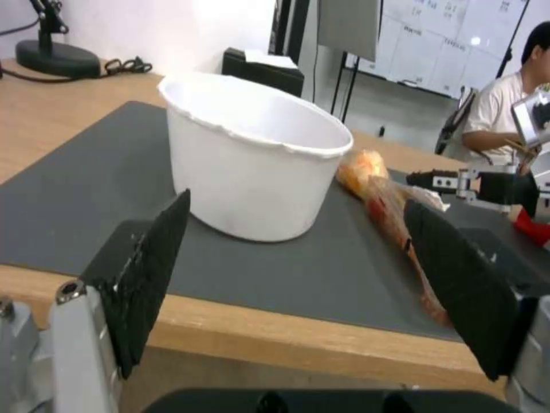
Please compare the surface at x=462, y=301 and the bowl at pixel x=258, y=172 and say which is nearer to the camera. The surface at x=462, y=301.
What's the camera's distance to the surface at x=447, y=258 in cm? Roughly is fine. 10 cm.
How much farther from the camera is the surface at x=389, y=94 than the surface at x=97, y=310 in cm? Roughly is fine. 286 cm.
